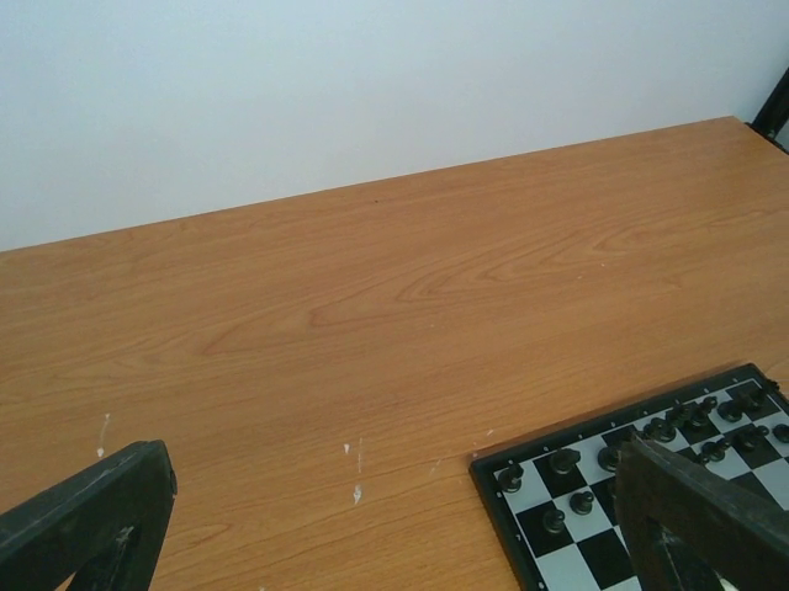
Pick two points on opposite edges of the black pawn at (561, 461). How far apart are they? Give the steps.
True size ~ 2.3 cm
Edges: (552, 470), (573, 450)
Apparent size = sqrt((573 - 552)**2 + (470 - 450)**2) = 29 px
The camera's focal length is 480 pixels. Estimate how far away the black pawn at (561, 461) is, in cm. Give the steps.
Distance = focal length * true size / apparent size = 480 * 2.3 / 29 = 38.1 cm
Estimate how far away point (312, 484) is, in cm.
38.2
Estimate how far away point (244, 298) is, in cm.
50.5
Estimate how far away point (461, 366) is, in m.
0.45
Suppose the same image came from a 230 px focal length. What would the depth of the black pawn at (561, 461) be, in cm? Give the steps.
Distance = focal length * true size / apparent size = 230 * 2.3 / 29 = 18.2 cm
